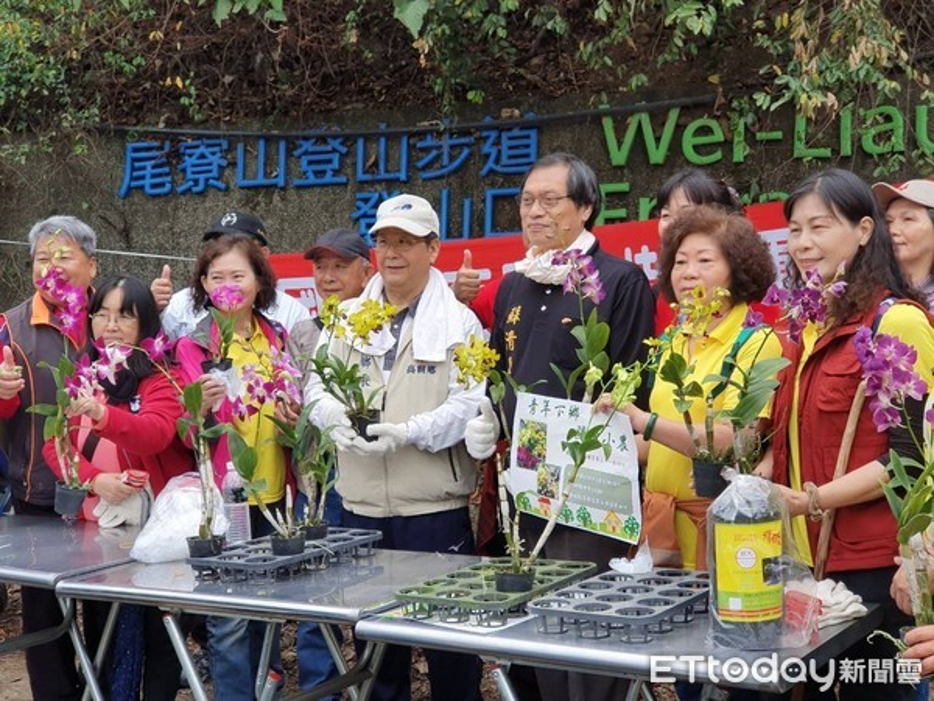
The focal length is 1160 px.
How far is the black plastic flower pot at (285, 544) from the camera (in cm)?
318.9
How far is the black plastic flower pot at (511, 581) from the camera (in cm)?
274.4
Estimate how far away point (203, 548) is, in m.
3.207
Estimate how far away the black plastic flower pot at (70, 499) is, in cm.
389.8
